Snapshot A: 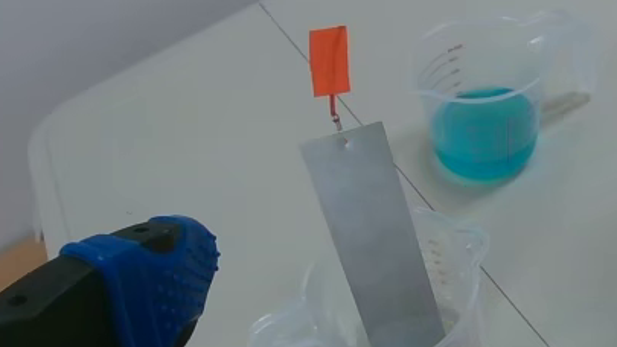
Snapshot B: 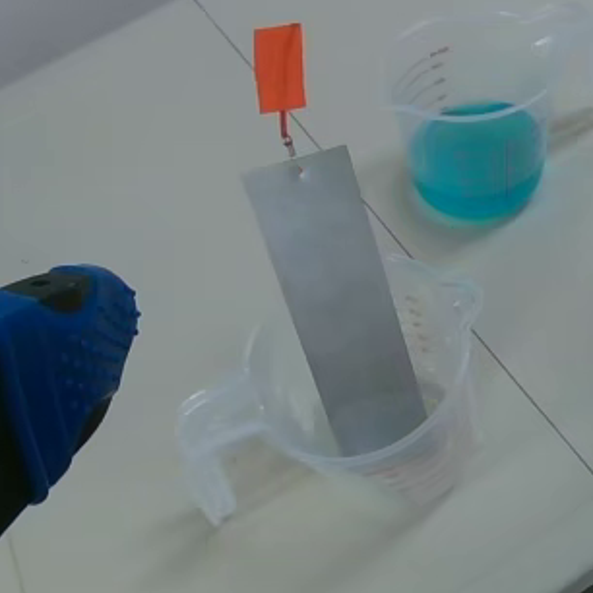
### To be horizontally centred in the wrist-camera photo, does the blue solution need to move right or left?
left

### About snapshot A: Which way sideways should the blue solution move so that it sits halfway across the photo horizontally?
left

